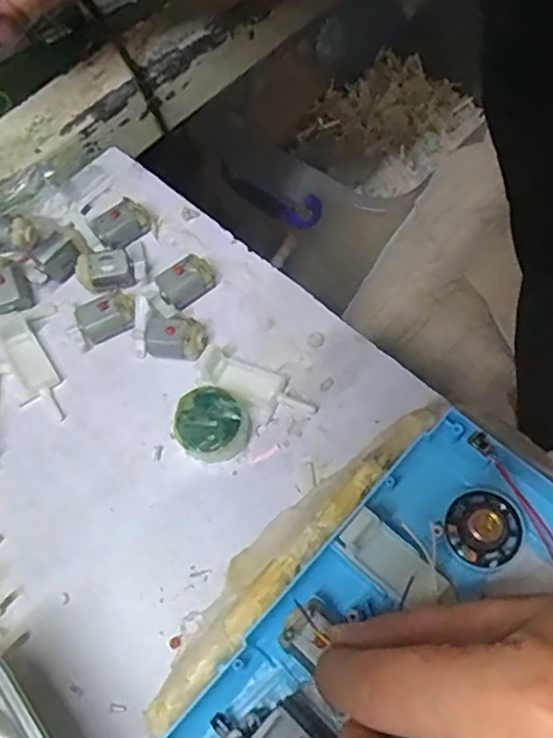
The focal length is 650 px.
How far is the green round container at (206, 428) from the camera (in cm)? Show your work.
Endpoints: (172, 423), (251, 423)
Real size ≈ 3.7 cm
Apparent size = 251 - 172 = 79 px
Distance from the camera = focal length * real size / apparent size = 650 * 3.7 / 79 = 30.4 cm
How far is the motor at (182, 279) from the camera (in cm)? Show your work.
Endpoints: (160, 298), (211, 265)
Real size ≈ 3.2 cm
Apparent size = sqrt((211 - 160)^2 + (298 - 265)^2) = 61 px
Distance from the camera = focal length * real size / apparent size = 650 * 3.2 / 61 = 34.1 cm
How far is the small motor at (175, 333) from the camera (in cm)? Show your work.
Endpoints: (143, 335), (208, 335)
Real size ≈ 3.2 cm
Apparent size = 208 - 143 = 65 px
Distance from the camera = focal length * real size / apparent size = 650 * 3.2 / 65 = 32.0 cm
